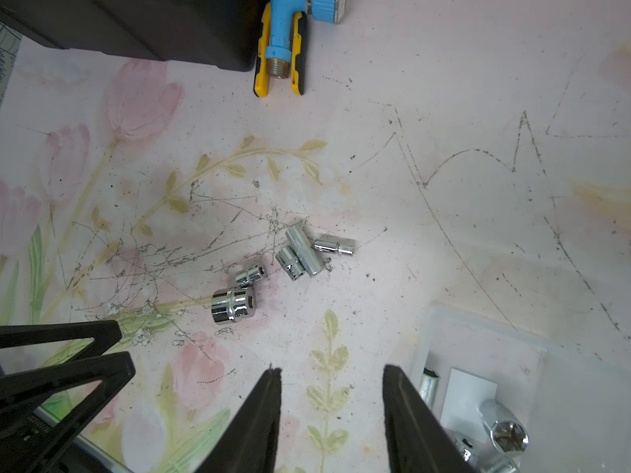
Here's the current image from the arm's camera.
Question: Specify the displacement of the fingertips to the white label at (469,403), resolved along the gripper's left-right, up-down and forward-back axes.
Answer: right: 11.5 centimeters, down: 12.8 centimeters, forward: 7.5 centimeters

